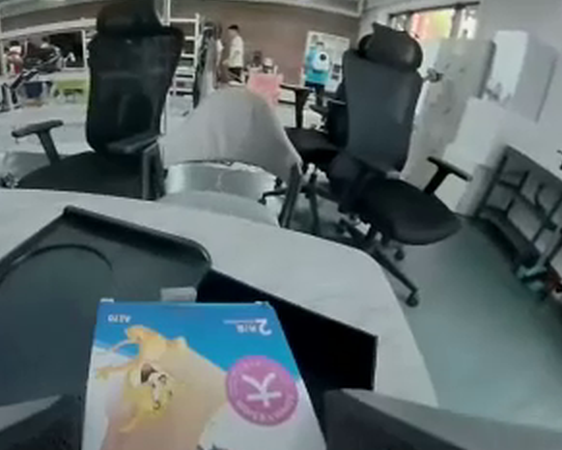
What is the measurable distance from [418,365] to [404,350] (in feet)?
0.064

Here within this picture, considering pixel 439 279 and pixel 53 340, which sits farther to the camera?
pixel 439 279

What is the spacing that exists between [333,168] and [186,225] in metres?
1.143

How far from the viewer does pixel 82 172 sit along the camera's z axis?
101.6 centimetres

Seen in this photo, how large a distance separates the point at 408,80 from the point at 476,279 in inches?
56.41

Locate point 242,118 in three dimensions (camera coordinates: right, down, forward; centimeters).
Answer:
(-13.2, -39.7, 105.8)

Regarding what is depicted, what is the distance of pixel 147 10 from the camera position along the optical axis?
94.6cm

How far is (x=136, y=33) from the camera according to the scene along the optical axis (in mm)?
1020

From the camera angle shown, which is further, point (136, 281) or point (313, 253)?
point (313, 253)

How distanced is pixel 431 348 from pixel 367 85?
1277 mm

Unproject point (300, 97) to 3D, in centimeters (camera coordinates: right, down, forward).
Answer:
(15.1, -85.6, 194.3)

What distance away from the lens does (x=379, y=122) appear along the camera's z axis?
1.414 meters

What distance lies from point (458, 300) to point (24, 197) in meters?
2.116

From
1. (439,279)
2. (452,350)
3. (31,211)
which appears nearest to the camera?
(31,211)

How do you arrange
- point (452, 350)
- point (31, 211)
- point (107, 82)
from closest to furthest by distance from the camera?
point (31, 211), point (107, 82), point (452, 350)

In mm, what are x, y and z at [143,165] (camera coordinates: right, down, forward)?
(-415, -195, 828)

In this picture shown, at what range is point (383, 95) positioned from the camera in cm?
137.5

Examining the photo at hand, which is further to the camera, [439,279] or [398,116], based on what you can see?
[439,279]

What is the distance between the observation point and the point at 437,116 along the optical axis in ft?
10.516

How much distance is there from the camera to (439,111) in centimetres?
318.5

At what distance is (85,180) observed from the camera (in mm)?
965

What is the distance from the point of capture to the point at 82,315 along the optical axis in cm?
14.0

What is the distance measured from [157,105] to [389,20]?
6601mm
